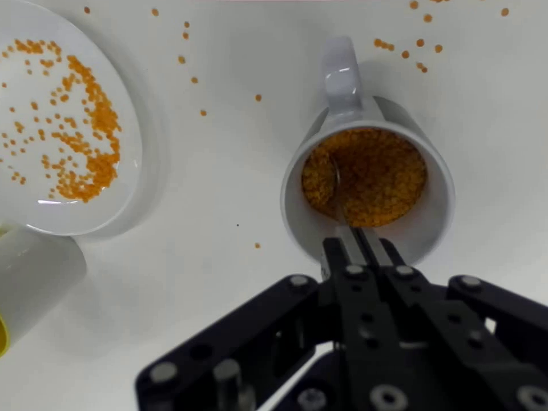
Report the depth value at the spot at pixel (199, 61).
11.6 in.

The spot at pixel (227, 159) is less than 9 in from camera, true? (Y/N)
N.

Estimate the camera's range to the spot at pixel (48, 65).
12.5 in.

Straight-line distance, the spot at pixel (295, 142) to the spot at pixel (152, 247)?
6.4 in.

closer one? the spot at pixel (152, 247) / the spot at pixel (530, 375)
The spot at pixel (530, 375).

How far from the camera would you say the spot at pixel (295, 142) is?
12.0 in.

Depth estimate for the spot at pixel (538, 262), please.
12.2 in.

